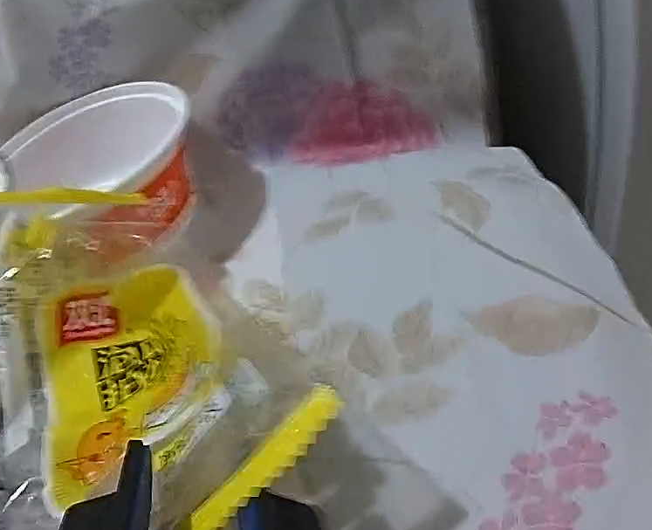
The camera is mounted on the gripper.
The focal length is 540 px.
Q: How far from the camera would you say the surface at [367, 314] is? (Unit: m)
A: 0.244 m
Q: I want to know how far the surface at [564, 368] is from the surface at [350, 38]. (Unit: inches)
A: 9.4 in
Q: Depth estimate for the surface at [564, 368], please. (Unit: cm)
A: 19.4 cm
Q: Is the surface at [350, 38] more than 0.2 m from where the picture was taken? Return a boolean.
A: True
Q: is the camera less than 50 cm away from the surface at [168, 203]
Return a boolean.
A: True
